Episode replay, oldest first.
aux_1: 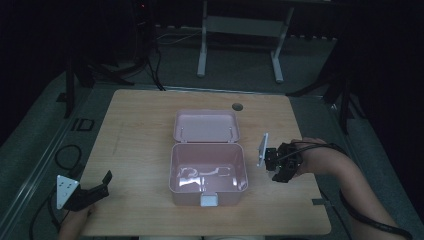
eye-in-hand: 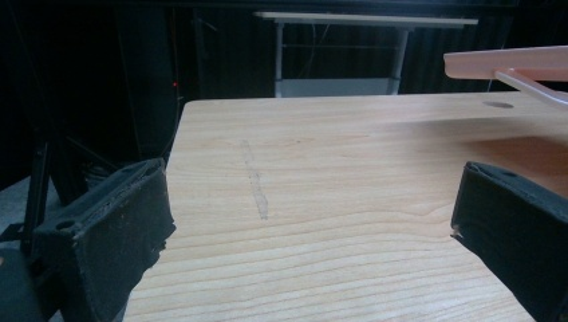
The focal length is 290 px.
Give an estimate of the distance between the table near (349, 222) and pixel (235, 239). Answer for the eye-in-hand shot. Around 92 mm, point to point.
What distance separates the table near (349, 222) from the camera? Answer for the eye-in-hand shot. Estimated at 236 mm.
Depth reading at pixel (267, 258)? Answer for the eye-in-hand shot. 201 mm.
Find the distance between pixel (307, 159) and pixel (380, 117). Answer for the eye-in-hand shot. That's roughly 193 mm.
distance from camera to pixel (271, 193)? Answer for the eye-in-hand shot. 271 mm from the camera.
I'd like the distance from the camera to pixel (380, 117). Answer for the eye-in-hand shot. Around 461 mm.
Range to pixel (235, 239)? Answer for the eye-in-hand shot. 217 mm.
